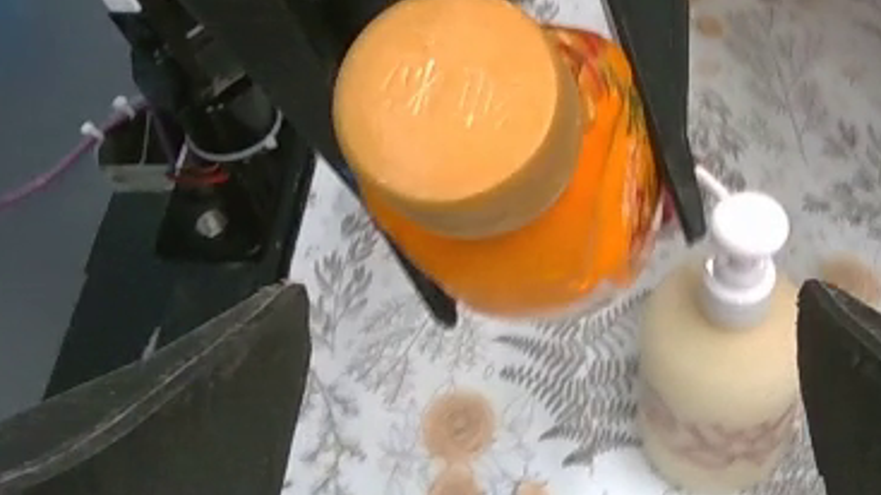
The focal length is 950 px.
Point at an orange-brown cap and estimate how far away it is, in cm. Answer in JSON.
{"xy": [454, 90], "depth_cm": 14.9}
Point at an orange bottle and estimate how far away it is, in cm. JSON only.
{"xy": [488, 126], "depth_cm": 14.7}
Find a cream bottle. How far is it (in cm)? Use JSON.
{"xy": [716, 323], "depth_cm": 39.2}
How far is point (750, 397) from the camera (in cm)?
39.7
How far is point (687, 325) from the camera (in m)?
0.40
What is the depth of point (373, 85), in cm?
15.0
